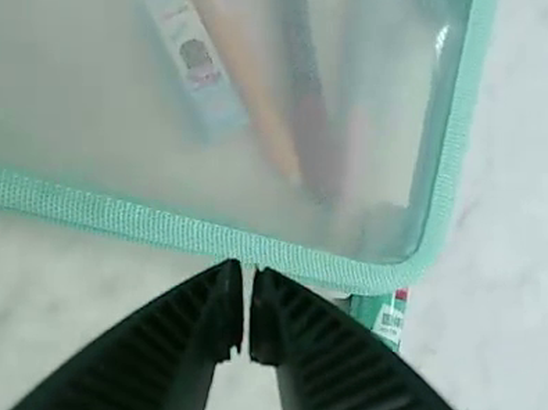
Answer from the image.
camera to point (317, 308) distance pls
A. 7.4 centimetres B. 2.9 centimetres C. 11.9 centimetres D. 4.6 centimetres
C.
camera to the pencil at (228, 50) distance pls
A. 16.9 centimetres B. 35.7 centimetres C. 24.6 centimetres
C.
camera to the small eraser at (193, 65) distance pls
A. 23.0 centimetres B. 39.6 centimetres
A.
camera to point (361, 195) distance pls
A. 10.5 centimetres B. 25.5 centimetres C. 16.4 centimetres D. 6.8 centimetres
B.
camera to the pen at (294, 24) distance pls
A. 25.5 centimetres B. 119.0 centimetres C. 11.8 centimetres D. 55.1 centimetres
A.
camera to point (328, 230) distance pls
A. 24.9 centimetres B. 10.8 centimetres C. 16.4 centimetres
A.
